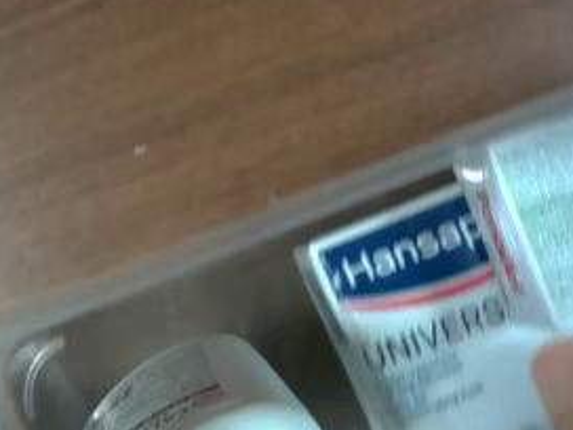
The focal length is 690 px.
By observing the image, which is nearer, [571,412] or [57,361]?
[571,412]

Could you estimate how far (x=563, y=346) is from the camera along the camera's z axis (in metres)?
0.21

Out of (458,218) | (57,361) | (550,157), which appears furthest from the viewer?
(57,361)

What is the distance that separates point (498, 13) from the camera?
25.7cm

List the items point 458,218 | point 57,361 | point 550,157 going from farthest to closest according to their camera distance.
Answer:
point 57,361
point 458,218
point 550,157

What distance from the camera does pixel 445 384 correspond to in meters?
0.20

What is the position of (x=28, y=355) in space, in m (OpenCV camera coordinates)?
(-0.094, 0.051, 0.237)

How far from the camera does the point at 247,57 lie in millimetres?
248

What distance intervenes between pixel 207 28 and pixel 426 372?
138mm

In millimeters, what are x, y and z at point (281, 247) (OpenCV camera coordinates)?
(-3, 12, 247)

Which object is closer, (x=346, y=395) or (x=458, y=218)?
(x=458, y=218)

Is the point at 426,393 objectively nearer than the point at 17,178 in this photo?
Yes

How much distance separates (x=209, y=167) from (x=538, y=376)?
124 mm

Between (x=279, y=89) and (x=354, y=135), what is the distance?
0.03 metres

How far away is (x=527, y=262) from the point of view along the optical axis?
185 millimetres

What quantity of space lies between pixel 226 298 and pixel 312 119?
7.1 cm

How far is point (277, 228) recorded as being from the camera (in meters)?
0.25

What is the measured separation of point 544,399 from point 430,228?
2.33 inches

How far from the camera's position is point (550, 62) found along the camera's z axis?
258 mm

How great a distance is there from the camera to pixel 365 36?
25.2cm

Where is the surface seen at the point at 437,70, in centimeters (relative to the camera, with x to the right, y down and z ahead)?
(5.2, -5.0, 25.4)

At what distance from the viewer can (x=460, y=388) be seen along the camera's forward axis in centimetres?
20.5
